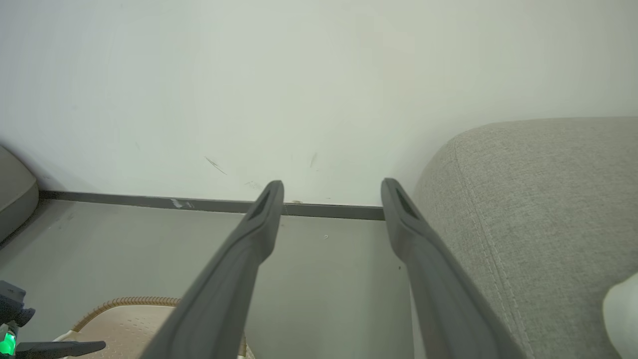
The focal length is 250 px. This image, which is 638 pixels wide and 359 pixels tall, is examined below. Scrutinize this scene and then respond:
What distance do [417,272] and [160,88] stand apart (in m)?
0.58

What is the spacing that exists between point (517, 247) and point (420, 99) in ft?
0.96

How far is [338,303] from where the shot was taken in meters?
0.49

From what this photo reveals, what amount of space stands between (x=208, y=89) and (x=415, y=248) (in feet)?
1.65

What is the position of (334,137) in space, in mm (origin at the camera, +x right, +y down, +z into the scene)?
(27, -75, 488)

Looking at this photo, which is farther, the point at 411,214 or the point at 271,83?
the point at 271,83

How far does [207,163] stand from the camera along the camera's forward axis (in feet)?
2.01

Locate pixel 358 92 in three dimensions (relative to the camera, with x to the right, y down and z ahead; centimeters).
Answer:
(6.4, -14.1, 41.7)

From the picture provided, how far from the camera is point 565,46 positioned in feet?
1.02

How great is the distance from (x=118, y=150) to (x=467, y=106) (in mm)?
820

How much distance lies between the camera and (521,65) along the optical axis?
1.115 ft

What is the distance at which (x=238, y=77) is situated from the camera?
442 mm

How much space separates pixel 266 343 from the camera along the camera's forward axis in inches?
17.72

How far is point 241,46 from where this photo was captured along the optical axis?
0.41 m

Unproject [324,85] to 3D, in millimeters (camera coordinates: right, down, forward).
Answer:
(7, -155, 421)

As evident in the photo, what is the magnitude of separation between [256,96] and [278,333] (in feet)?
1.47

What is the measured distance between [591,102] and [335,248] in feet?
1.70

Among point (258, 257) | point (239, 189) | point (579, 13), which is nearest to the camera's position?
point (258, 257)

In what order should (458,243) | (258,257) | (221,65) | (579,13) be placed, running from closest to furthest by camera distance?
1. (258,257)
2. (458,243)
3. (579,13)
4. (221,65)

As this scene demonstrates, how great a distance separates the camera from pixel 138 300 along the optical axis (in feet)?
1.24

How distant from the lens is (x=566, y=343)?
4.81 inches

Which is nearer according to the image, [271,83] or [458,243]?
[458,243]
